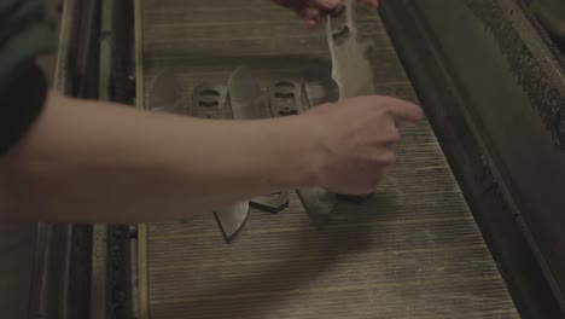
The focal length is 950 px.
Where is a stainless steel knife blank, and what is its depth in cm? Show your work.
Pixel: (219, 110)
Opposite edges: (205, 83), (234, 237)
Span in pixels = √((234 − 205)² + (237 − 83)²) = 157 px
Actual span ≈ 18.0 cm
Depth = focal length × actual span / span in pixels = 950 × 18.0 / 157 = 108.9 cm
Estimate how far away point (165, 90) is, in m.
1.103
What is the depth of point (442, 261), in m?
0.977
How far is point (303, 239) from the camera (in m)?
0.983
